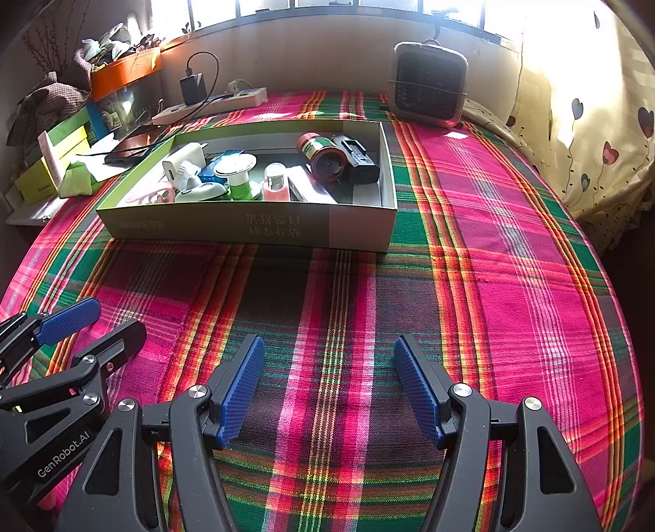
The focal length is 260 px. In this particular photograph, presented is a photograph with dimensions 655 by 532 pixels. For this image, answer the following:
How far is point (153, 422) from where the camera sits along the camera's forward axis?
0.057 meters

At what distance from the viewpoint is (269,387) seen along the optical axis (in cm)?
11.1

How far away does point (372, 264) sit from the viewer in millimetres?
158

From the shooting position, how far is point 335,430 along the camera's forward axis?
98 mm

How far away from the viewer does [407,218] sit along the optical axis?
0.614ft

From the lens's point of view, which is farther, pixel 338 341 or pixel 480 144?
pixel 480 144

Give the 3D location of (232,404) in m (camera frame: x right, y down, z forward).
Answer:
(-0.031, 0.045, 0.072)

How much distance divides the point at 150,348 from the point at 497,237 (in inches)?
10.09

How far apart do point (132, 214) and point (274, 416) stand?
175mm

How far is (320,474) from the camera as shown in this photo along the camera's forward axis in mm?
84

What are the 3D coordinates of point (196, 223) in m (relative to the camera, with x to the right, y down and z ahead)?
(-0.088, -0.030, 0.157)

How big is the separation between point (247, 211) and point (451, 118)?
348mm

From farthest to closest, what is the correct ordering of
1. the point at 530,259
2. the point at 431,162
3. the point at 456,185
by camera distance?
the point at 431,162 > the point at 456,185 > the point at 530,259

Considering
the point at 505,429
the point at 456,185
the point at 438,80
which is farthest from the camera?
the point at 438,80

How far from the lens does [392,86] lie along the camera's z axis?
0.318 meters

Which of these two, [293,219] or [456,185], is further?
[456,185]

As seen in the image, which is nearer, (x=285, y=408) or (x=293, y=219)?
(x=285, y=408)

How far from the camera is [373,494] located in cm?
7.7

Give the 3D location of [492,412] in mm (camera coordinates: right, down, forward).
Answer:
(55, 48, 62)

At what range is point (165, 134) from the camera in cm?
36.9

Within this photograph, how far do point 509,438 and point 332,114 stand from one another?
40.9cm

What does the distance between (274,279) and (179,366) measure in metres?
0.076

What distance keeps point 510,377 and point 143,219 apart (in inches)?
10.39
